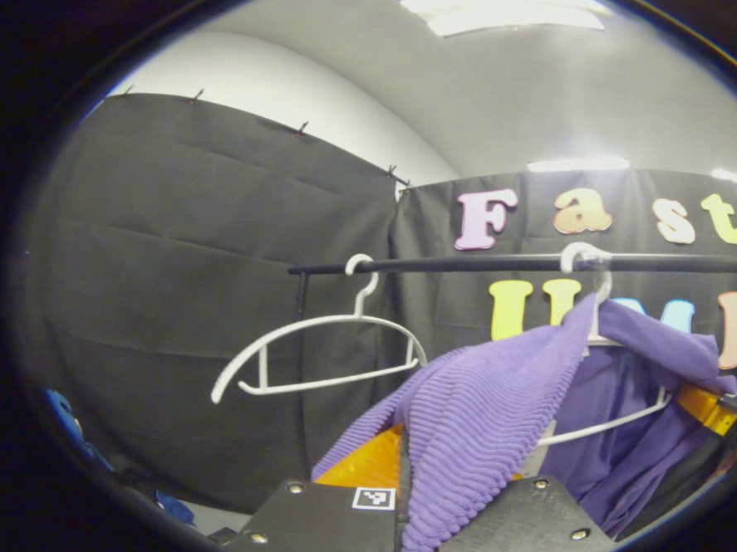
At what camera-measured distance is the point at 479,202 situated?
1085mm

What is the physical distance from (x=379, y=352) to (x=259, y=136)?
1.27 metres

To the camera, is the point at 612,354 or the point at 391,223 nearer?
the point at 612,354

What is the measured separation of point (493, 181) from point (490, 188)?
0.05 metres

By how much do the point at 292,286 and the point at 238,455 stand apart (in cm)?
84.0

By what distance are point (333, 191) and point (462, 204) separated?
0.63 metres

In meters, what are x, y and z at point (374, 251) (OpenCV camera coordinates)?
(0.026, -0.132, 1.279)

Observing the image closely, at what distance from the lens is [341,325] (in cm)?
109.8

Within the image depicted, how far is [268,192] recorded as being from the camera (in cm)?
103.6

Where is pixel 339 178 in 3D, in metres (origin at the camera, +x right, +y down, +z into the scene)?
(-0.165, -0.574, 1.290)

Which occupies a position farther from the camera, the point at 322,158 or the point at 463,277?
the point at 322,158

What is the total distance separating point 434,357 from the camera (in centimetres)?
99.8

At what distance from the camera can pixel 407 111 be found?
187.9 centimetres

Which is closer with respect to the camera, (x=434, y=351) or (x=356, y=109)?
(x=434, y=351)

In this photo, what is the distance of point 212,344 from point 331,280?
578 mm

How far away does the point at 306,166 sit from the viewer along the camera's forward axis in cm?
118.0

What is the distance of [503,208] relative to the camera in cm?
100.9

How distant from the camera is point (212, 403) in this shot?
2.405 ft

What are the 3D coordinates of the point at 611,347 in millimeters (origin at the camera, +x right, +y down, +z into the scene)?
(226, 75, 162)

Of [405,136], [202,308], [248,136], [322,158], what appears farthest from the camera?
[405,136]

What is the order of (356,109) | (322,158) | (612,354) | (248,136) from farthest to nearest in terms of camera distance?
(356,109) > (322,158) > (248,136) > (612,354)

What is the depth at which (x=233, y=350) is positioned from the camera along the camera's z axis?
2.734 feet

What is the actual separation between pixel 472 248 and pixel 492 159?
1817 mm
